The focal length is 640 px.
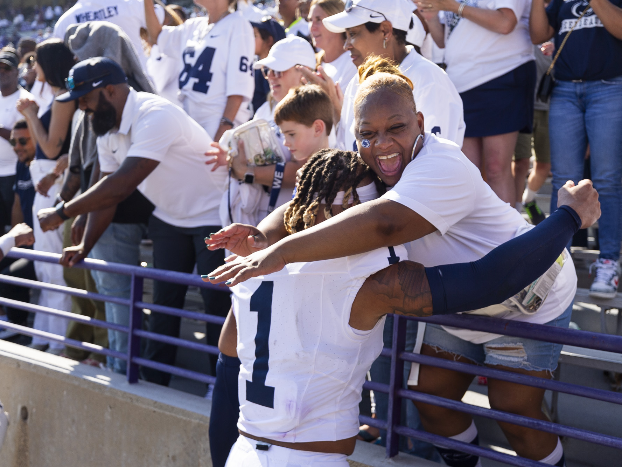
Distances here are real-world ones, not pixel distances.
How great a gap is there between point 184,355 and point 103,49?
92.6 inches

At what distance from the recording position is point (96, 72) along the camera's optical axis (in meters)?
3.83

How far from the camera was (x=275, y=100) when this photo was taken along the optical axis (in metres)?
3.78

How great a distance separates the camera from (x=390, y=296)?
1.88m

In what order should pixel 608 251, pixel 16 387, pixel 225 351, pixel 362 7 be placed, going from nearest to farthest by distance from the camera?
pixel 225 351, pixel 362 7, pixel 608 251, pixel 16 387

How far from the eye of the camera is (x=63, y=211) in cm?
377

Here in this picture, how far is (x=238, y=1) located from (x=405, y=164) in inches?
131

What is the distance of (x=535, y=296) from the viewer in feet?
7.51

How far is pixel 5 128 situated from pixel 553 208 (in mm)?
5222

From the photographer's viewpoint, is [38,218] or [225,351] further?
[38,218]

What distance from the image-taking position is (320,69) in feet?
11.1

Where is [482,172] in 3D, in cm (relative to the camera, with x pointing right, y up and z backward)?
(111, 39, -420)

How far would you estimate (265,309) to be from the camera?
6.57 ft

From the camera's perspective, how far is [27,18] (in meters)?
26.6

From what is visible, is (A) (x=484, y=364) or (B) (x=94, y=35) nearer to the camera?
(A) (x=484, y=364)

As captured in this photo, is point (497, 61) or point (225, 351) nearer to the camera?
point (225, 351)

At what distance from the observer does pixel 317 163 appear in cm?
214

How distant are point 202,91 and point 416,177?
312 centimetres

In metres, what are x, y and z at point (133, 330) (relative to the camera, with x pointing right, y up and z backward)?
(-1.03, -0.56, -3.69)

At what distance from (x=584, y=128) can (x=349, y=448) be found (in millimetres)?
2595

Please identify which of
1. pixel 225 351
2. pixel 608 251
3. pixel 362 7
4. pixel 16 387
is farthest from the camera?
pixel 16 387

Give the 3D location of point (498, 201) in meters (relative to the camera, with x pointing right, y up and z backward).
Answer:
(0.65, 0.11, -2.25)

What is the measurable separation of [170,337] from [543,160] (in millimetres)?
3185
